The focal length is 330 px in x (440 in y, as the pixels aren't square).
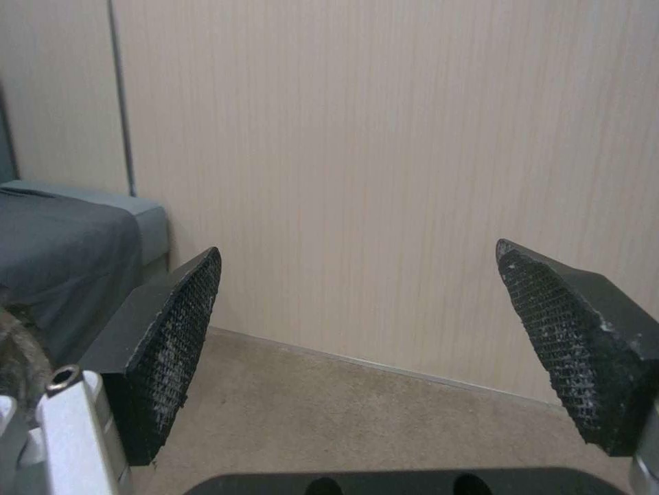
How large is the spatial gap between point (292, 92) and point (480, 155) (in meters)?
0.389

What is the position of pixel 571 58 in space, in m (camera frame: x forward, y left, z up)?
(0.544, -0.402, 0.237)

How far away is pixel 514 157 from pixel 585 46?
16.0cm

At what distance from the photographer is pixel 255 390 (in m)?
0.794

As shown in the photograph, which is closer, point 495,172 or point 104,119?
point 495,172

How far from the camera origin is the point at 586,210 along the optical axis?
610mm

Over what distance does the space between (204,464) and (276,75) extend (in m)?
0.589

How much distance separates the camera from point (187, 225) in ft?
2.990

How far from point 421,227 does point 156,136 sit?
2.208ft

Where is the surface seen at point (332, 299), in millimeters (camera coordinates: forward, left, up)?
(858, -10, -95)

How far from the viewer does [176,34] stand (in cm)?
73.1

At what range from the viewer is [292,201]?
0.793 m

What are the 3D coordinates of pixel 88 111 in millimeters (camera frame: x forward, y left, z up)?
(874, 631, 275)

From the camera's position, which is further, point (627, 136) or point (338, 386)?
point (338, 386)

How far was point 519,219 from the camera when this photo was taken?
25.67 inches

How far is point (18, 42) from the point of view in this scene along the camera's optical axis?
866 mm

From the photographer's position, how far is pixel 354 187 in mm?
733

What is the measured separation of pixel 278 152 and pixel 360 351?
43.9cm

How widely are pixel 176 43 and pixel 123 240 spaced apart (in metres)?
0.352

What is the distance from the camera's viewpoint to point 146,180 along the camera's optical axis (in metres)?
0.901
